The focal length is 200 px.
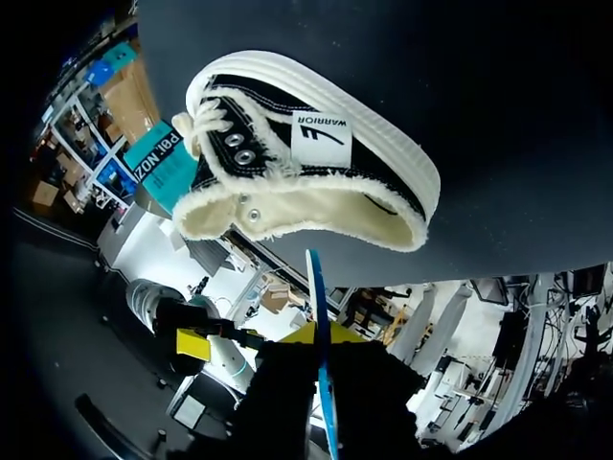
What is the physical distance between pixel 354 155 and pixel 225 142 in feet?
0.250

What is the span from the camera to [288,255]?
0.616 m

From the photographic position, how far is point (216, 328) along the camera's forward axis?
254 millimetres

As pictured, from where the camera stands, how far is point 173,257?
2.821 metres

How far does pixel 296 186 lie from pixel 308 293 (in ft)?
4.310

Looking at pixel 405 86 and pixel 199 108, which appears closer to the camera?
pixel 405 86

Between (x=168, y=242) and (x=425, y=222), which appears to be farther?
(x=168, y=242)

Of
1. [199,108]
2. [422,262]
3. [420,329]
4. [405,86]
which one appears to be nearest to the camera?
[405,86]

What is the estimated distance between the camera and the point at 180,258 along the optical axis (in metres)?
2.861

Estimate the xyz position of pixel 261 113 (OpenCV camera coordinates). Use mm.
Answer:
(-37, -83, 104)

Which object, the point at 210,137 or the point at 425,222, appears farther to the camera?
the point at 425,222

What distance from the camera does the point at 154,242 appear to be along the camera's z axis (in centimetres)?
272.0

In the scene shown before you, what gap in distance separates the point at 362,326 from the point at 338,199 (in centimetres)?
221.5

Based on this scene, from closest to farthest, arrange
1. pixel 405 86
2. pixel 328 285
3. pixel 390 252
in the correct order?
pixel 405 86 < pixel 390 252 < pixel 328 285

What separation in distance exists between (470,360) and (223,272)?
505.6 cm

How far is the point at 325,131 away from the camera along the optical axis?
0.331 ft

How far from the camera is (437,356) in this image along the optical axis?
118.9 centimetres

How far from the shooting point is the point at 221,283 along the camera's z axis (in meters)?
2.905

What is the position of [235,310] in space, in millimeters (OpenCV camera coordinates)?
(-624, 486, 1346)

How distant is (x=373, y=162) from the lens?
0.357 ft

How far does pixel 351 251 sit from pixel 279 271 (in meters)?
1.117

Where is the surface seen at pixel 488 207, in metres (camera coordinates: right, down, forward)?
(0.129, -0.028, 0.111)

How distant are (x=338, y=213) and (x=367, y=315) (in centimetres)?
209.3
